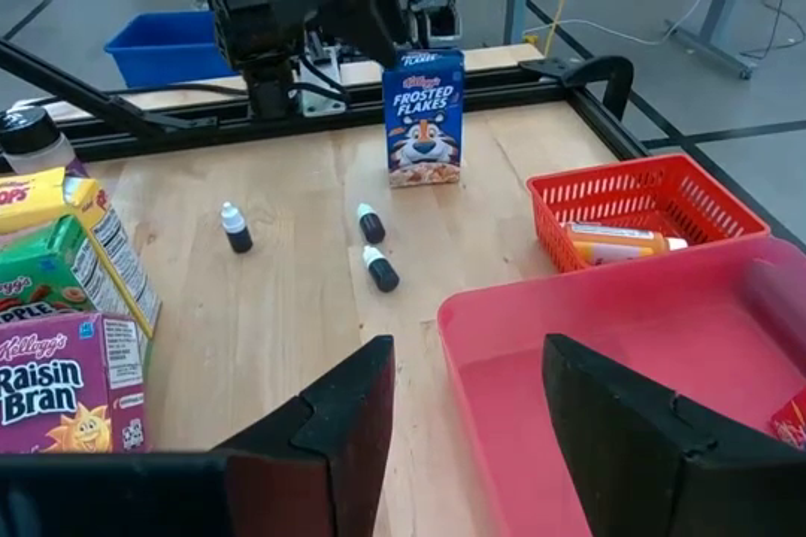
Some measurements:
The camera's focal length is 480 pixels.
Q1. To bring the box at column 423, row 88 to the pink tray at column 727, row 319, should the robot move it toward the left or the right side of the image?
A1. right

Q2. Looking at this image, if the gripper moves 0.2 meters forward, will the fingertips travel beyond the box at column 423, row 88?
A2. no

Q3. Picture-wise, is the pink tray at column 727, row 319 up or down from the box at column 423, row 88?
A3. down

